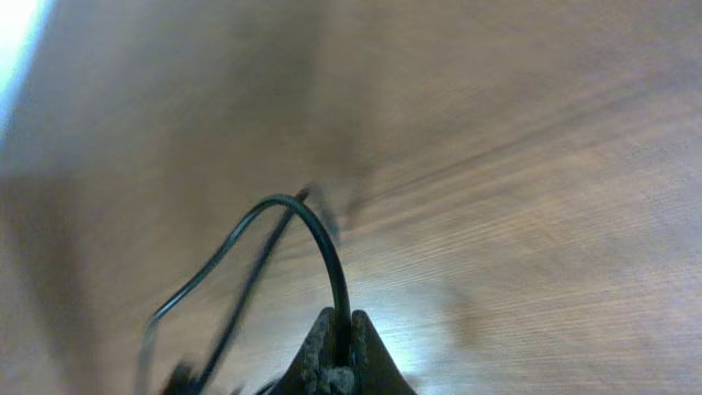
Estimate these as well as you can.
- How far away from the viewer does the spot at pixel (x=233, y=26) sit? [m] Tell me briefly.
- About 0.278 meters from the camera.
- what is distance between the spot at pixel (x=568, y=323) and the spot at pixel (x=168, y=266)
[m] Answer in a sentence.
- My estimate is 0.386 meters.
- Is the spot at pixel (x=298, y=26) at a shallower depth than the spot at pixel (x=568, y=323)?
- No.
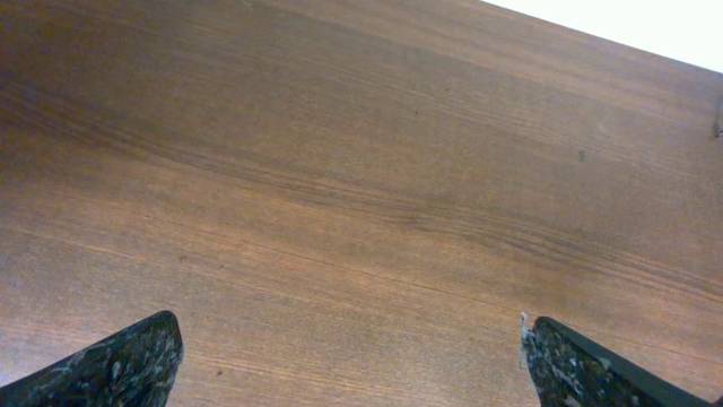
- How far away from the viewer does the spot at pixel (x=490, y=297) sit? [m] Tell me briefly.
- About 0.386 meters from the camera.
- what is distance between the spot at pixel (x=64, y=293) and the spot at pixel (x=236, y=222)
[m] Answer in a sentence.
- My estimate is 0.156 meters.
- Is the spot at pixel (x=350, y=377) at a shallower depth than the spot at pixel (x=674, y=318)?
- Yes.
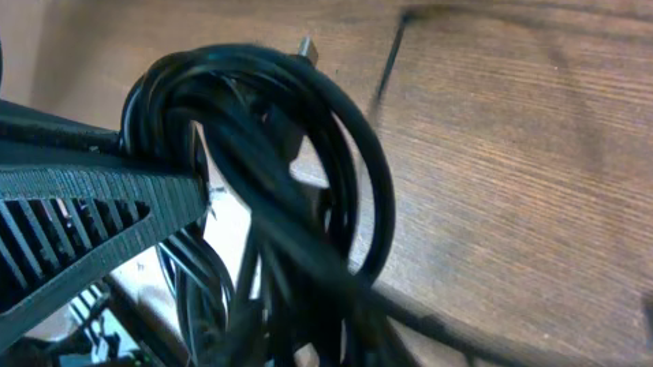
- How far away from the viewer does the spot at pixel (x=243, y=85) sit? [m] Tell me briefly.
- About 0.111 meters from the camera.
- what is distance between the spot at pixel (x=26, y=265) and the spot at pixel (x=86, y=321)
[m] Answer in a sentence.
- My estimate is 0.425 meters.
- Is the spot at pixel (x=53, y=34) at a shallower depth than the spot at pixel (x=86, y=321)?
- No.
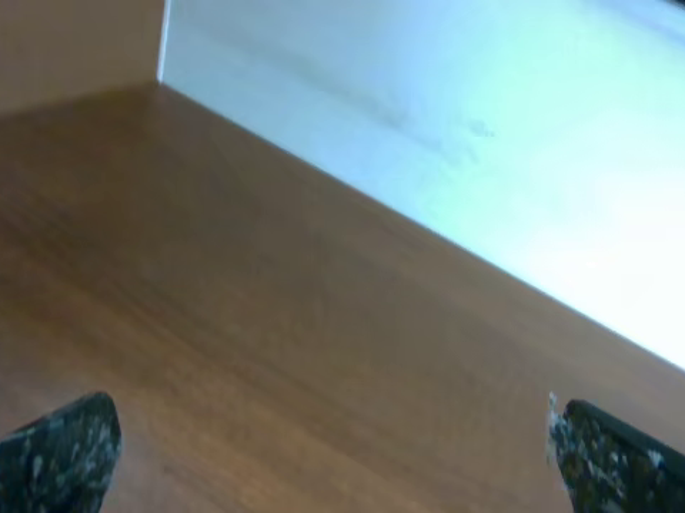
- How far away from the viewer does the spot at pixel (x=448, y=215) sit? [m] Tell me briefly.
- About 0.719 meters from the camera.
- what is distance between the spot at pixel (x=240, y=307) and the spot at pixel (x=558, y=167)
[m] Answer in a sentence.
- My estimate is 0.464 meters.
